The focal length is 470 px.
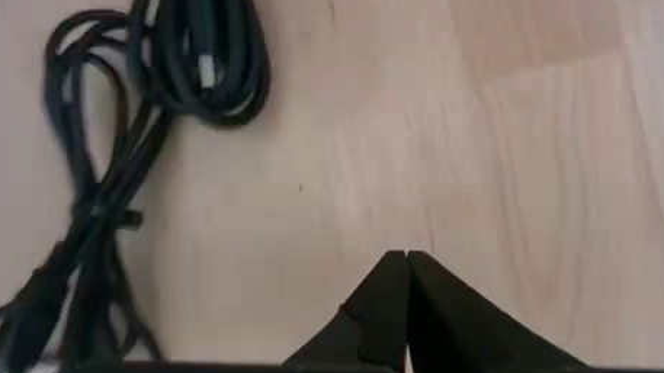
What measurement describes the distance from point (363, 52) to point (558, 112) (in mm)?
62

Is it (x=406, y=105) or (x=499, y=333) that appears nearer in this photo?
(x=499, y=333)

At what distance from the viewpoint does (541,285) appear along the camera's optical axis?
0.448 feet

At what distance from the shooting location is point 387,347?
6.2 centimetres

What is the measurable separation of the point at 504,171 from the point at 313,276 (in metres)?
0.07

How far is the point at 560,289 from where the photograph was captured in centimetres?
13.6

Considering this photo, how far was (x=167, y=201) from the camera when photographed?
0.16 meters

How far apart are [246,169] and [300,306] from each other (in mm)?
48

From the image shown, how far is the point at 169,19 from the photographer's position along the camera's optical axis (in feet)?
0.49

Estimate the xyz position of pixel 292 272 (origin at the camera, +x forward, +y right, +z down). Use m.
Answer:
(0.151, -0.012, 0.027)

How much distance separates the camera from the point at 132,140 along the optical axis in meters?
0.16

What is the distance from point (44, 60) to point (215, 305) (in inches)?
4.05

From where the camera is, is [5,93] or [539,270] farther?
[5,93]

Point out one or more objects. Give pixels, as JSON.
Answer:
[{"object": "black USB-C cable", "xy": [189, 45]}]

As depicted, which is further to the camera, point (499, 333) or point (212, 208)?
point (212, 208)

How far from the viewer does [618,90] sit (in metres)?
0.13

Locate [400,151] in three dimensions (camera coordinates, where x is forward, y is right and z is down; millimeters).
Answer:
(146, 21, -11)

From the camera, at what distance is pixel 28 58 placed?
0.17 metres
